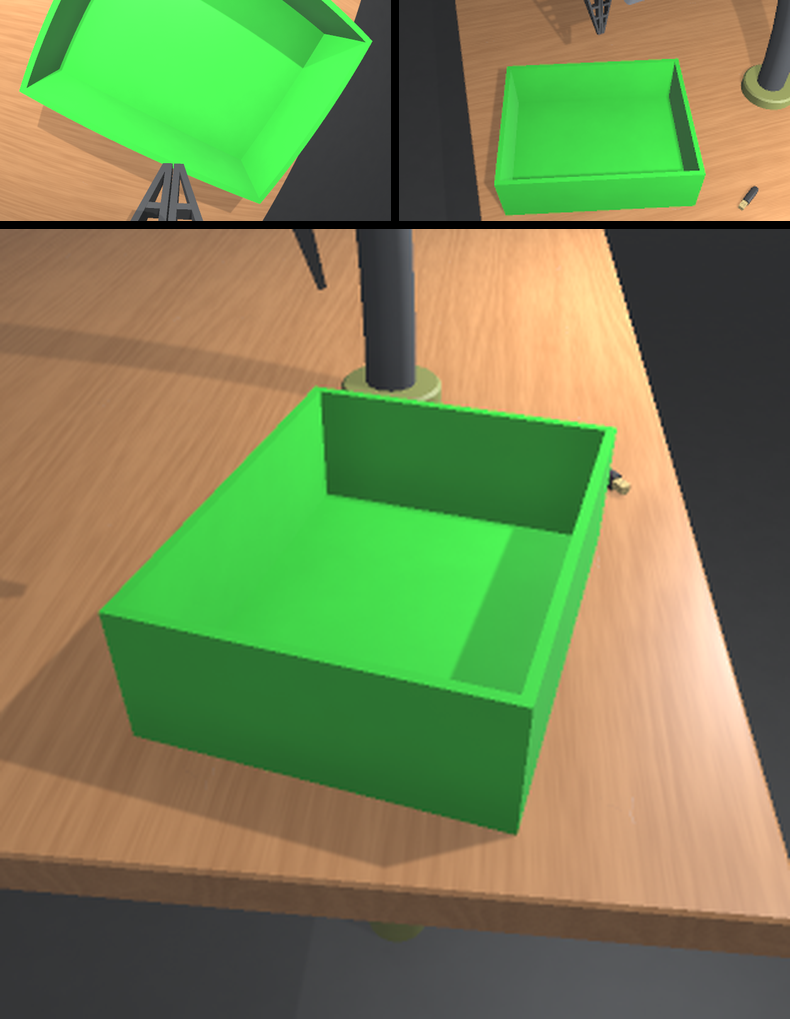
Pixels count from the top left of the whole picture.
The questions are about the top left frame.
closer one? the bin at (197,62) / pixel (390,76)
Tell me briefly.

The bin at (197,62) is closer.

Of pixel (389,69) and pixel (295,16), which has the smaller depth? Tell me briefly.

Pixel (295,16) is closer to the camera.

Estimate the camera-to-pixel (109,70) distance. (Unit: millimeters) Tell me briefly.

It's 290 mm away.

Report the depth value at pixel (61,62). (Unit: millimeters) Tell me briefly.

Depth: 275 mm.

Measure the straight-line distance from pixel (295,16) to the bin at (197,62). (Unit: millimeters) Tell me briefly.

Somewhere around 130 mm.

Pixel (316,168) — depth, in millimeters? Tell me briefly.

Looks like 1396 mm.

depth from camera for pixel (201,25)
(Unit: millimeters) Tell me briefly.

Approximately 283 mm.

